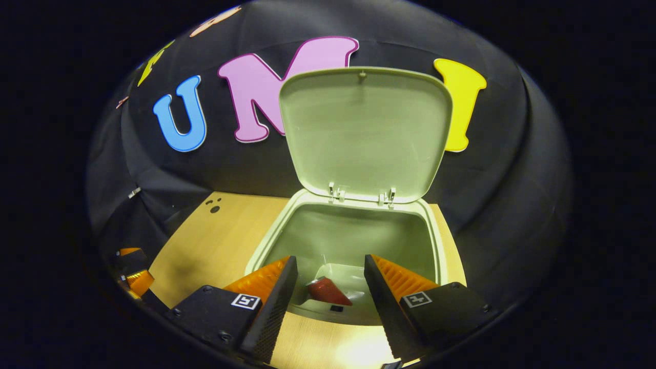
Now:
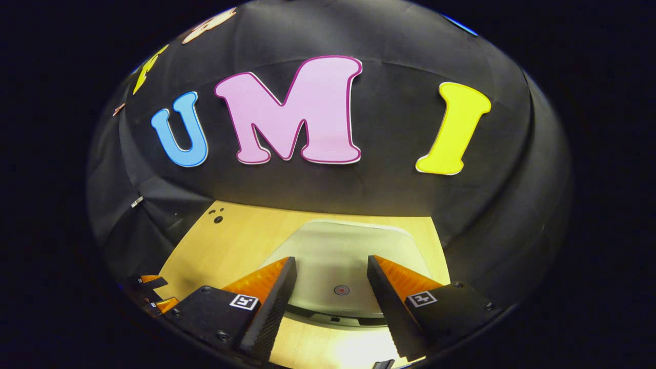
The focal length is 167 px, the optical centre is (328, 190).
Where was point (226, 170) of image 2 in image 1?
[223, 155]
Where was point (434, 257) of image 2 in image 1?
[445, 244]
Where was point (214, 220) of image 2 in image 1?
[211, 210]
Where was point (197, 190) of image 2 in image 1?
[195, 180]
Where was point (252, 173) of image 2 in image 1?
[250, 156]
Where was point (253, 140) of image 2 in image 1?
[252, 116]
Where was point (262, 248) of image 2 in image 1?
[257, 237]
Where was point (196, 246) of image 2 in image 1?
[190, 236]
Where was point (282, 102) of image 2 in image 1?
[282, 77]
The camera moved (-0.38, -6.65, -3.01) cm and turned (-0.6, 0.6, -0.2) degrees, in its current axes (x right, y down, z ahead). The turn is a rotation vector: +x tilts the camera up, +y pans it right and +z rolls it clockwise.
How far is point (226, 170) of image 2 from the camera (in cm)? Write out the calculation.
In image 1: (223, 155)
Lens distortion: too large to triangulate
Estimated depth ≈ 49.4 cm
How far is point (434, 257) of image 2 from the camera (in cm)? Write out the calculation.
In image 1: (445, 244)
Lens distortion: too large to triangulate
Estimated depth ≈ 44.7 cm
